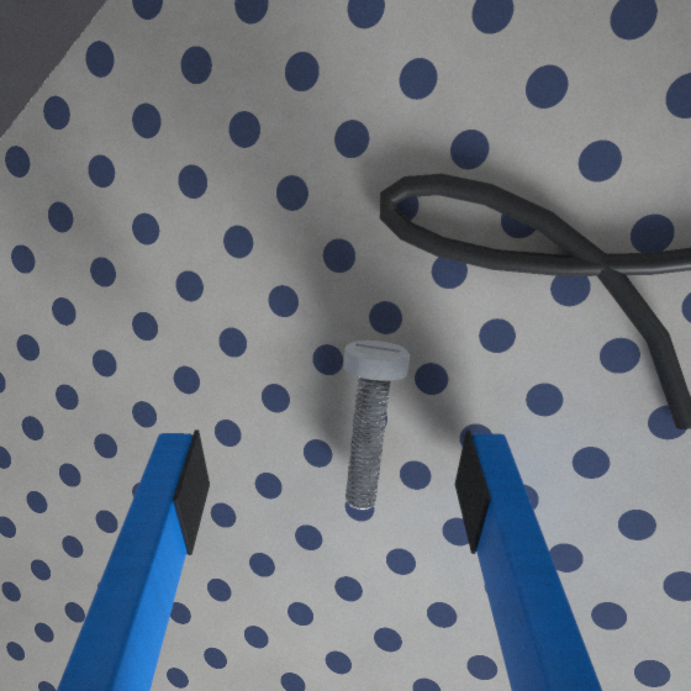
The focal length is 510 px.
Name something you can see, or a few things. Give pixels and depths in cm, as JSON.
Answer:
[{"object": "bolt", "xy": [370, 413], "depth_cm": 14.9}]

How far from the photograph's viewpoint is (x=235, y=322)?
0.549 feet

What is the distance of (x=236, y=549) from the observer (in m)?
0.189

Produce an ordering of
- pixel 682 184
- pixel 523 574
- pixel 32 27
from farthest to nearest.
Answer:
pixel 32 27 > pixel 682 184 > pixel 523 574

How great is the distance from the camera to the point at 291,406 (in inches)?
6.68

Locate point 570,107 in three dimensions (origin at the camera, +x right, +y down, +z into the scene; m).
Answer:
(0.058, -0.061, 0.130)

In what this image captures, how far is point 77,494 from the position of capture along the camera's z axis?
0.202 metres

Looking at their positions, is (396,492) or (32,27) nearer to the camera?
(396,492)

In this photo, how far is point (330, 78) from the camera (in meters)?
0.142

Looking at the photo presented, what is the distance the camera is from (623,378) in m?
0.142

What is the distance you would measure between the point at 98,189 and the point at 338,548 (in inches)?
5.79

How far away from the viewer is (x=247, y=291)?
164 millimetres

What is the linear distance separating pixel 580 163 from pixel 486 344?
0.177 ft

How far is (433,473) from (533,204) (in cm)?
8.6

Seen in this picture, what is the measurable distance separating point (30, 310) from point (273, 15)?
0.132 metres

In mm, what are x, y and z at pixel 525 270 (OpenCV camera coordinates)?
(49, -20, 137)

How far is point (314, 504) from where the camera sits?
176mm
